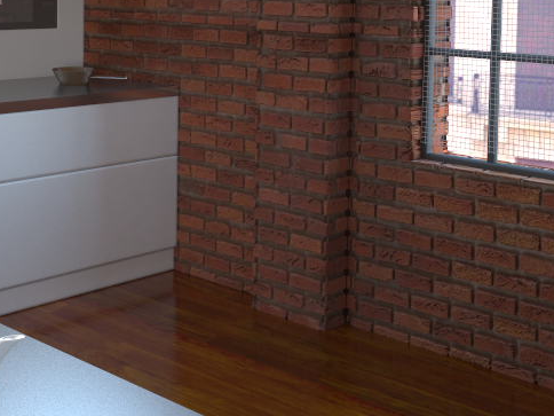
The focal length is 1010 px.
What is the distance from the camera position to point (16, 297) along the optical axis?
4.18 m

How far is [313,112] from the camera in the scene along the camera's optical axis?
156 inches

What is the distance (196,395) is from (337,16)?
1.47m

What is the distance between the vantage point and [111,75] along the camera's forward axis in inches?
194

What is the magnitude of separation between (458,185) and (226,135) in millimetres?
1192

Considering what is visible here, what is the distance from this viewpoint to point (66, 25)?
16.2 ft

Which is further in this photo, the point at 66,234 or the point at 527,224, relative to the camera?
the point at 66,234

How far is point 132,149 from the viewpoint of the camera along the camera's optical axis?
4474 millimetres

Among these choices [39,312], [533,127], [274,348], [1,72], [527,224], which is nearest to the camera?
[527,224]

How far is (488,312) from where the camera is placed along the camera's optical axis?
3.74 meters

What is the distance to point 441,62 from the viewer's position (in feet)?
12.3

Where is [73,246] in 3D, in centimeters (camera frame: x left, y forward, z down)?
(86, 433, 16)

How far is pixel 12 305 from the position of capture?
4.17m

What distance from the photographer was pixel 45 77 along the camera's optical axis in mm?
4868

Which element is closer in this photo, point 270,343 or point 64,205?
point 270,343

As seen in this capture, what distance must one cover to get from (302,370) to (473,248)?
2.45 feet

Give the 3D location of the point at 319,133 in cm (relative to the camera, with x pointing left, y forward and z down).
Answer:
(-17, 393, -29)

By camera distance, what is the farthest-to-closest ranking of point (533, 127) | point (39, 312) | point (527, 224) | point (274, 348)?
1. point (533, 127)
2. point (39, 312)
3. point (274, 348)
4. point (527, 224)

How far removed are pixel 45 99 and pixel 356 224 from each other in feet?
4.44

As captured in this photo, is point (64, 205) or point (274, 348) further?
point (64, 205)

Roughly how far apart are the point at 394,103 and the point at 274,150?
56 centimetres

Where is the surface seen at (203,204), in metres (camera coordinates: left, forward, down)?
(0.34, 4.63, -0.02)

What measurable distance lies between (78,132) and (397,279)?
144 centimetres
